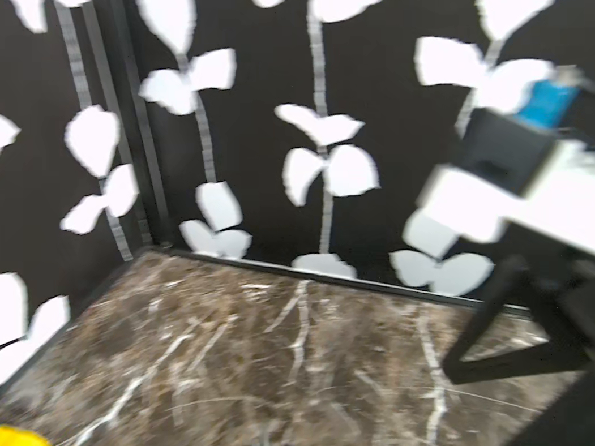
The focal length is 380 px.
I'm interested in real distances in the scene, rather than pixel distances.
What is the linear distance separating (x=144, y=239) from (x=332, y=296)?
0.385m

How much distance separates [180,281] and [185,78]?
11.63 inches

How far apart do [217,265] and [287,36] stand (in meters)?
0.337

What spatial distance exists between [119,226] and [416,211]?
0.489 meters

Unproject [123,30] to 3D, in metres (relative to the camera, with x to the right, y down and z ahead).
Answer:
(-0.265, -0.270, 0.573)

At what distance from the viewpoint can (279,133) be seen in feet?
1.930

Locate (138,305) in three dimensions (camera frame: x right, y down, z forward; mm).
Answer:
(-237, 116, 543)

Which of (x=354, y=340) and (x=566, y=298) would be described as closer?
(x=566, y=298)

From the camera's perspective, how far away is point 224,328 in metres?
0.503

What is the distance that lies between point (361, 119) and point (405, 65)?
8.1 centimetres

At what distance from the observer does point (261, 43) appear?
536 millimetres

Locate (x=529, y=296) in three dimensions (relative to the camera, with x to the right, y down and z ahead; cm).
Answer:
(12.4, 3.8, 21.4)

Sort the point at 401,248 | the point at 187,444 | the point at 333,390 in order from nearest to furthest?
the point at 187,444, the point at 333,390, the point at 401,248

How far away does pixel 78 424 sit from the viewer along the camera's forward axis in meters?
0.385

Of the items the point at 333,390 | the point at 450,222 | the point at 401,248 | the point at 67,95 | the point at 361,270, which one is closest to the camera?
the point at 450,222

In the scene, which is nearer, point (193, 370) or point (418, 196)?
point (193, 370)

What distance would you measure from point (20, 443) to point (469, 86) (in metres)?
0.591

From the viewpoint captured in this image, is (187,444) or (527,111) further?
(187,444)

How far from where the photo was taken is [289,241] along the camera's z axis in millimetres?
676

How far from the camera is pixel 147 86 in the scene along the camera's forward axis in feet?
2.012

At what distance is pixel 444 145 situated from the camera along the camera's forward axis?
1.754 ft

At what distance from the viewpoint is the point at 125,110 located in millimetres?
619

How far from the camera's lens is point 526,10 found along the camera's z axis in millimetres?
448
